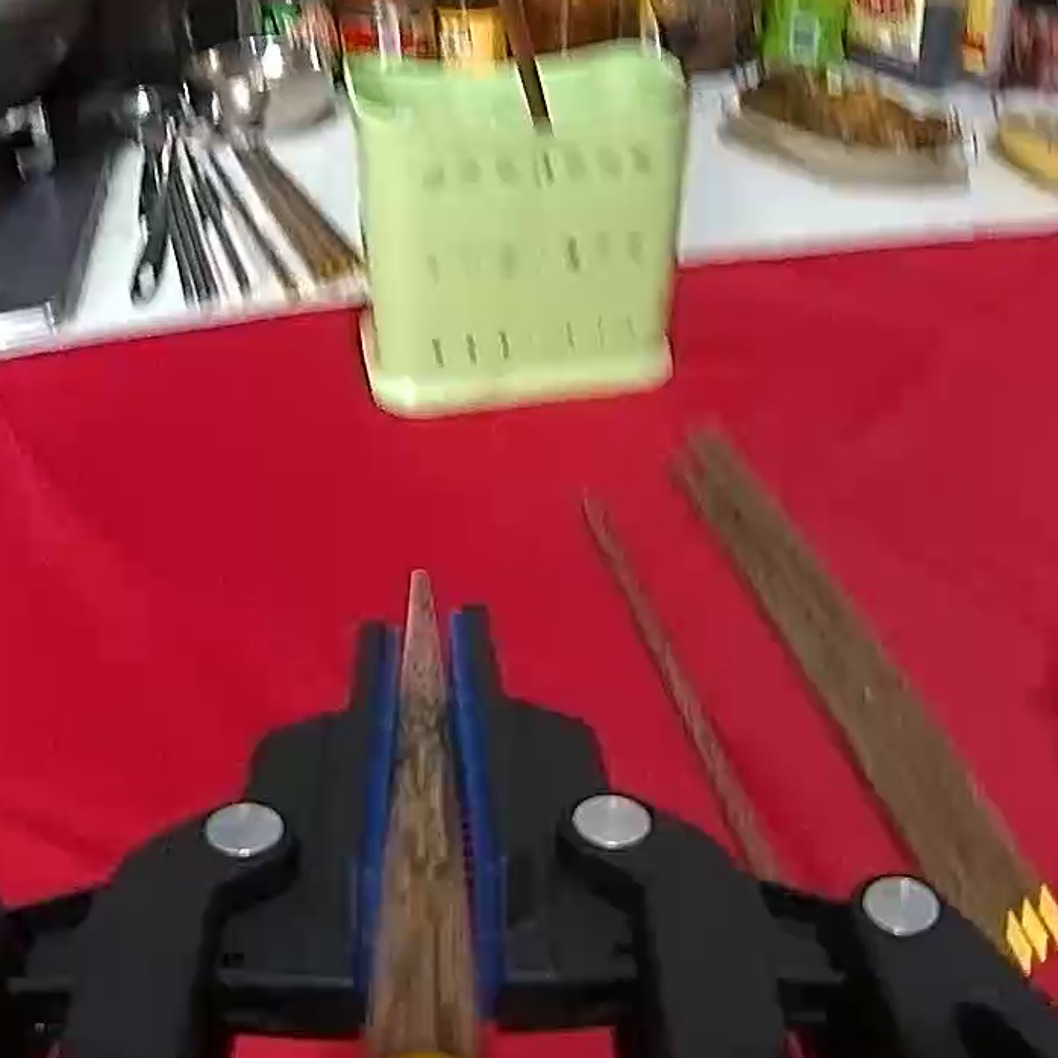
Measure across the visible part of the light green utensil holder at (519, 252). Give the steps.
Real span ~ 13.2 cm
Opposite edges: (364, 238), (676, 220)
Apparent span = sqrt((676 - 364)**2 + (238 - 220)**2) = 313 px
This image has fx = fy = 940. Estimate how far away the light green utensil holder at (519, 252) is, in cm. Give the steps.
Distance from the camera = focal length * real span / apparent span = 940 * 13.2 / 313 = 39.6 cm
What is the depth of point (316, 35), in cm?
75.2
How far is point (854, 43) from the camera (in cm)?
84.3
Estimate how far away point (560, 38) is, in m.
0.783
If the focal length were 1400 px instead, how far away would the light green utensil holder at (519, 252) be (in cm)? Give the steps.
Distance from the camera = focal length * real span / apparent span = 1400 * 13.2 / 313 = 59.0 cm
